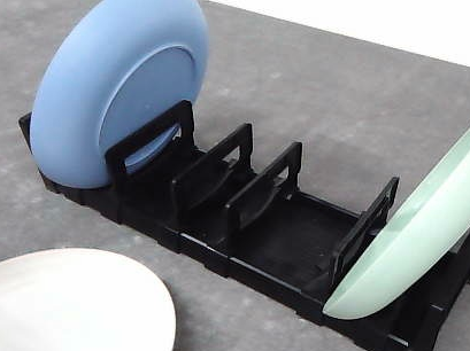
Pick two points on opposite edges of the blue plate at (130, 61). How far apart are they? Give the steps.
Actual size: about 17.7 cm
Edges: (36, 158), (196, 2)
Size in pixels = sqrt((196 - 36)^2 + (158 - 2)^2) = 223 px
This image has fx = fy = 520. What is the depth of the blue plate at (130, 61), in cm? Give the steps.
Depth = focal length * actual size / size in pixels = 520 * 17.7 / 223 = 41.3 cm
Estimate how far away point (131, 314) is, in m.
0.398
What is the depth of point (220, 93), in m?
0.647
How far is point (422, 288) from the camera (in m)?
0.365
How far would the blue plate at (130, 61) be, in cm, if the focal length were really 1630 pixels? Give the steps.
Depth = focal length * actual size / size in pixels = 1630 * 17.7 / 223 = 129.4 cm
